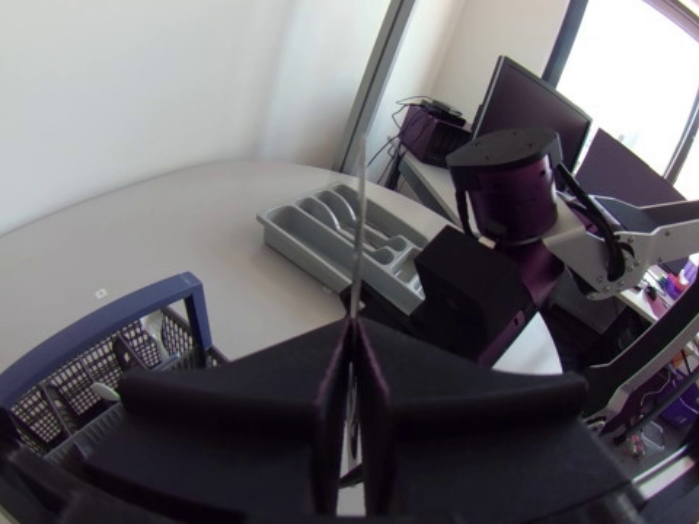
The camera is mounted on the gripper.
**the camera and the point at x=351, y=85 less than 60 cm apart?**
no

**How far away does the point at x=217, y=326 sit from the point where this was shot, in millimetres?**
Approximately 434 mm.

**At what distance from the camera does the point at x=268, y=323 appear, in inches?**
Looks like 18.5 in.

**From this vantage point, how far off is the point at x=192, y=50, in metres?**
Depth: 0.554 m.

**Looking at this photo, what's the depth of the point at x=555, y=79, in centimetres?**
156.2 cm or so.

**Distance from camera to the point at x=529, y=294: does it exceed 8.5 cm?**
yes

